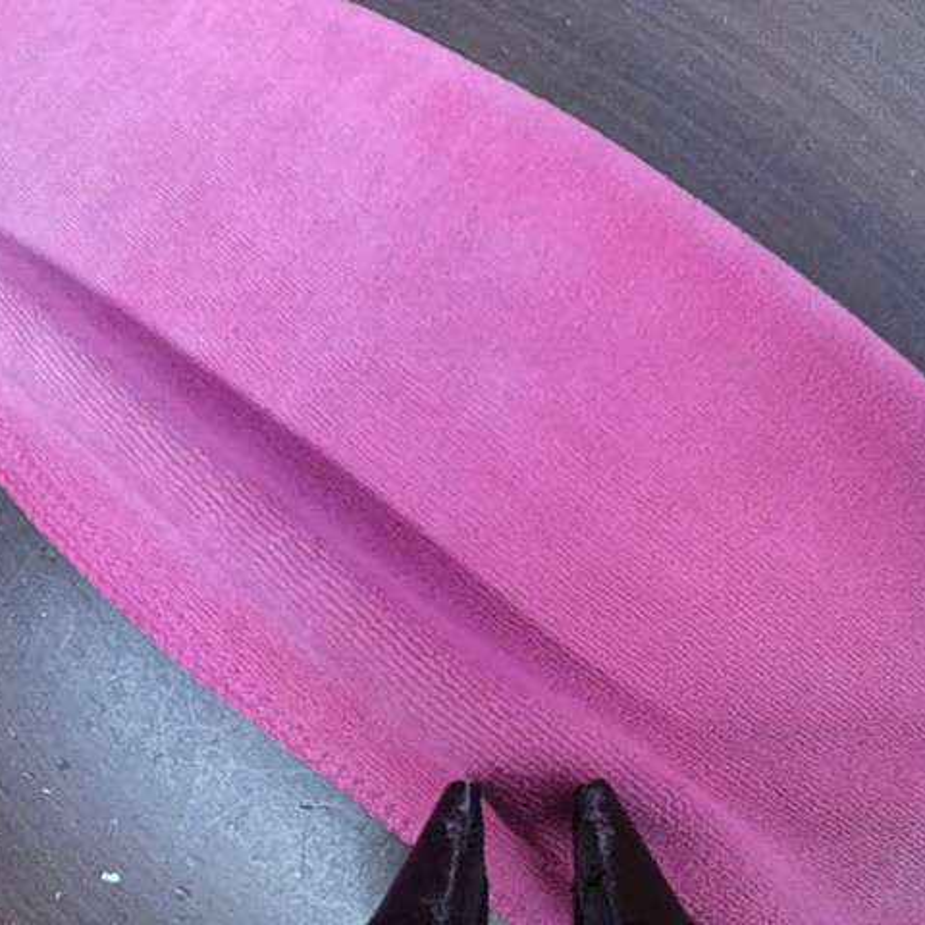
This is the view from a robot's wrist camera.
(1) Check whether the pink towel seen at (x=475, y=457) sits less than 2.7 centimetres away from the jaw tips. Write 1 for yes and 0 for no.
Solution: 0
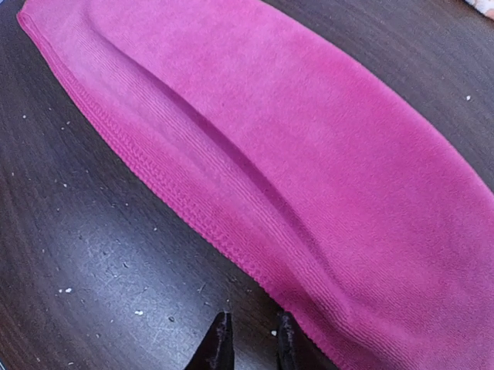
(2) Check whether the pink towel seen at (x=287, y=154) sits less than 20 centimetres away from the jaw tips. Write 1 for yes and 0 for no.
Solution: 1
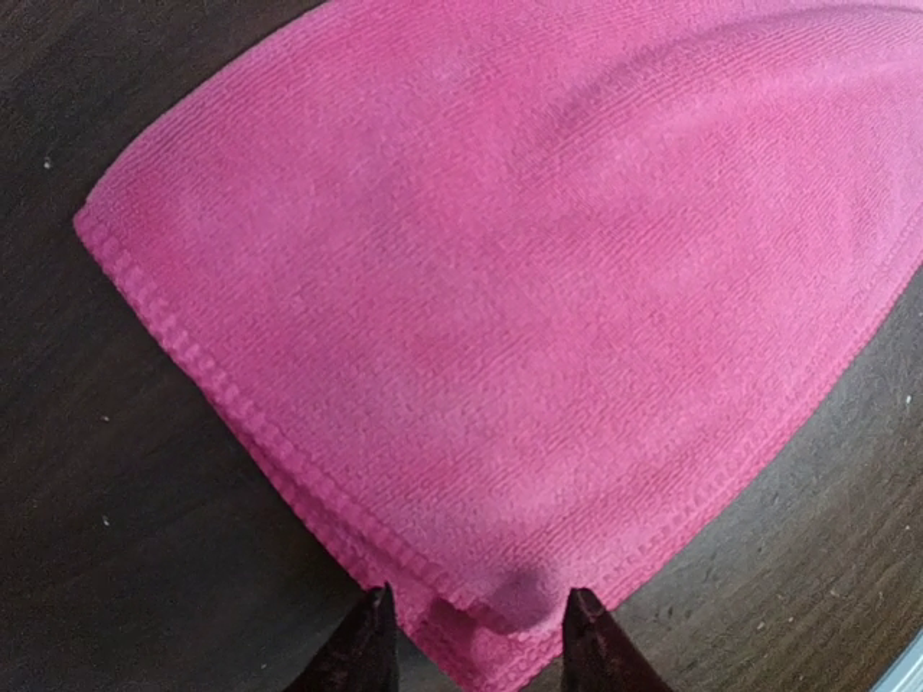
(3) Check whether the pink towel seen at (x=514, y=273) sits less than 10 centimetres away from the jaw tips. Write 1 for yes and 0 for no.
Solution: 1
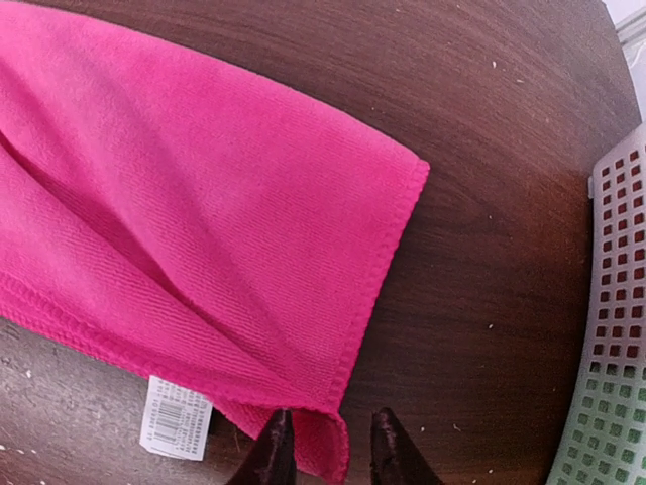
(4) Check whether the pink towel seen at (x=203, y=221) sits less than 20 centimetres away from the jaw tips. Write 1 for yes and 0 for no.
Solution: 1
